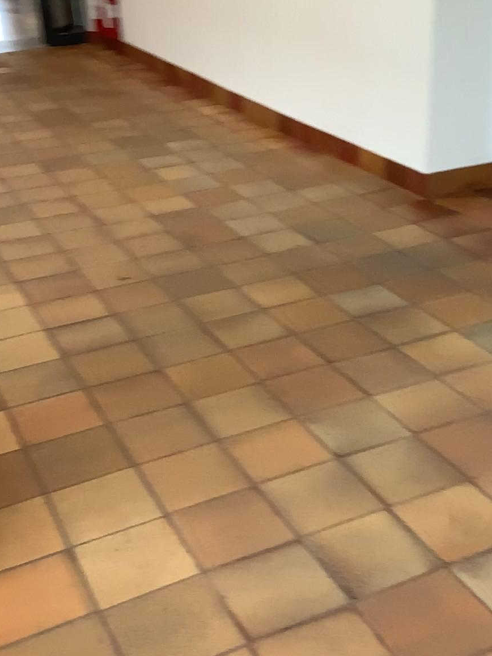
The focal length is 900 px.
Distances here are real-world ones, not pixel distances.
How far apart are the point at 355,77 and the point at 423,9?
57 centimetres

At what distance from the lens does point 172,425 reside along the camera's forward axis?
8.78 ft

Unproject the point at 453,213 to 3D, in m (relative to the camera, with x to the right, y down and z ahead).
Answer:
(0.97, -0.54, 4.21)

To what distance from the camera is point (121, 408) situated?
2782 mm

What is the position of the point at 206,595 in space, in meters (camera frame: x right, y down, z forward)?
(-0.09, 0.61, 2.03)

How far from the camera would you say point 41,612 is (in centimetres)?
201

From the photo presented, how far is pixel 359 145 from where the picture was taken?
4.68 meters

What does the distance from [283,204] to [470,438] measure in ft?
6.99

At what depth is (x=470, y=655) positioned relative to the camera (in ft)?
6.01

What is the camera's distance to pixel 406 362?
2.97m

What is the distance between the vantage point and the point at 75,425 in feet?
8.89

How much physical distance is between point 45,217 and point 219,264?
1082 millimetres

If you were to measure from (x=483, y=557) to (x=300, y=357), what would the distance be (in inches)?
42.9

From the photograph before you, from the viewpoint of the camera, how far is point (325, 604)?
1.99m

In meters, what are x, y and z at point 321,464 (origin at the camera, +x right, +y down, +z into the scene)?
(0.21, 0.37, 2.47)

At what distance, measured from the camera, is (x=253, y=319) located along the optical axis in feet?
10.8
